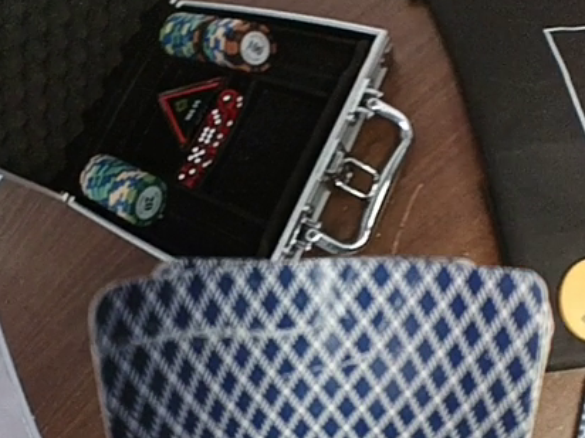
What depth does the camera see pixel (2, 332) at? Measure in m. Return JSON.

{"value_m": 0.422}

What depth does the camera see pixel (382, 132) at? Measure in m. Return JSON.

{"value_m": 0.320}

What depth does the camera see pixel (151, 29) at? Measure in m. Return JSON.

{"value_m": 0.385}

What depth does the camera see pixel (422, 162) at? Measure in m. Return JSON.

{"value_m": 0.304}

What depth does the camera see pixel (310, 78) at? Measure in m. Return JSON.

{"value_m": 0.350}

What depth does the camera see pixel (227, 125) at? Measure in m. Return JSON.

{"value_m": 0.354}

